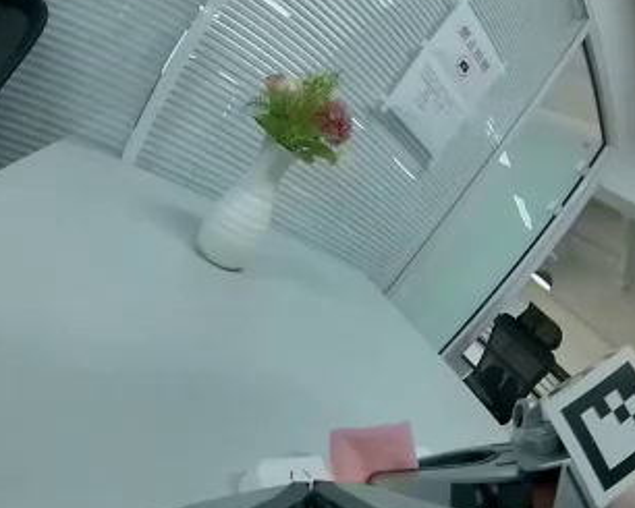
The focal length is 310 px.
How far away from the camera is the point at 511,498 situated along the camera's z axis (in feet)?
0.423

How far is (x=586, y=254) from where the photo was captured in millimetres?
3724

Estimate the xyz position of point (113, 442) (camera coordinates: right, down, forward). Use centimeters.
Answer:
(-12.7, 10.9, 14.7)

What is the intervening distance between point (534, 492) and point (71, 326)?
0.346 m

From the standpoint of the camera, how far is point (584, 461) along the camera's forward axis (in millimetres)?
105

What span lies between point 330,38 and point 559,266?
5.078 m

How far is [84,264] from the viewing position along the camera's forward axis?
0.945 ft

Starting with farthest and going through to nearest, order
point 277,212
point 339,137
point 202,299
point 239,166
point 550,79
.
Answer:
point 550,79 → point 277,212 → point 239,166 → point 339,137 → point 202,299

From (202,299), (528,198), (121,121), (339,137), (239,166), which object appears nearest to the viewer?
(202,299)

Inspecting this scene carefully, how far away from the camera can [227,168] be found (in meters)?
0.866

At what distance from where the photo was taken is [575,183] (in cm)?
180.0

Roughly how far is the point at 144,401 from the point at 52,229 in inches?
10.15

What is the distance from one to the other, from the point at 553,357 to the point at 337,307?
1.670 meters

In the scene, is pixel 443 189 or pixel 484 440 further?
pixel 443 189

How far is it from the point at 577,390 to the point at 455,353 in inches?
81.95

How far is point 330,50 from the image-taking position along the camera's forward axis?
2.778 ft

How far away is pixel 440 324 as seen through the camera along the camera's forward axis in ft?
6.002

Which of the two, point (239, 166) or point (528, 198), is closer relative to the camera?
point (239, 166)

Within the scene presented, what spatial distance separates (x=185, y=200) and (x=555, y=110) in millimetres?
1845

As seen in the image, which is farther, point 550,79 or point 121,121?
point 550,79

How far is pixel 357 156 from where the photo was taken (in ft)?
3.386

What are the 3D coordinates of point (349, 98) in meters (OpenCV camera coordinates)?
(0.094, -0.471, 0.933)

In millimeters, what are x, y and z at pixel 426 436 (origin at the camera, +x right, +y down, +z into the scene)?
(153, 245, 366)
